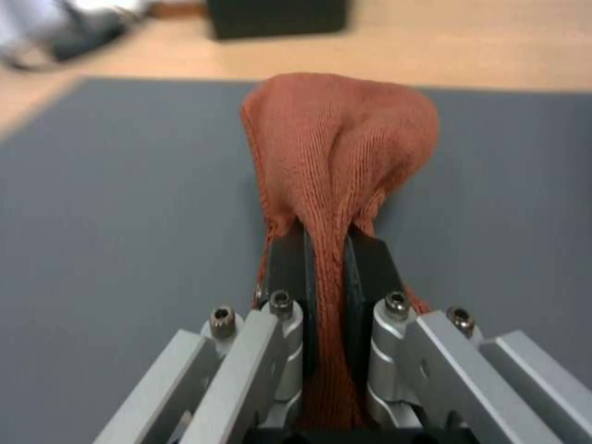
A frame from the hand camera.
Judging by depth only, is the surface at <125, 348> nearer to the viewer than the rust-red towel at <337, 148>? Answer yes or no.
No.
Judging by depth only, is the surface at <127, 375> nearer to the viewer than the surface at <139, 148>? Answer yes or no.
Yes.
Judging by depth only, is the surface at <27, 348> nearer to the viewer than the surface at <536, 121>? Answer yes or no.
Yes.
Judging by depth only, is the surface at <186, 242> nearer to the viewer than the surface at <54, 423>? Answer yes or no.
No.
